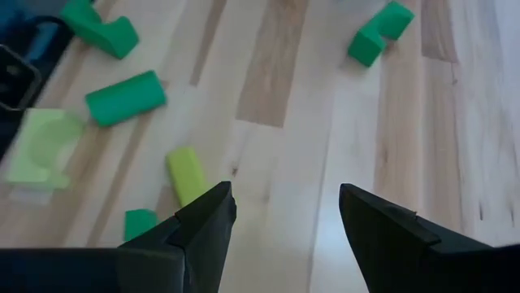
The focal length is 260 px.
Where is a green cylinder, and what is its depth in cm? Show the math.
Position in the image: (126, 100)
Endpoints: (90, 113), (162, 86)
Size in the image = √((162 - 90)² + (113 - 86)²) = 77 px
True size ≈ 6.2 cm
Distance = focal length · true size / size in the image = 260 · 6.2 / 77 = 20.9 cm
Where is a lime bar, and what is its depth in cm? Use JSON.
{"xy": [185, 174], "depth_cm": 21.2}
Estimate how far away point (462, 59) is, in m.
0.280
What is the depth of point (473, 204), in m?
0.226
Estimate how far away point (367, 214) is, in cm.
8.3
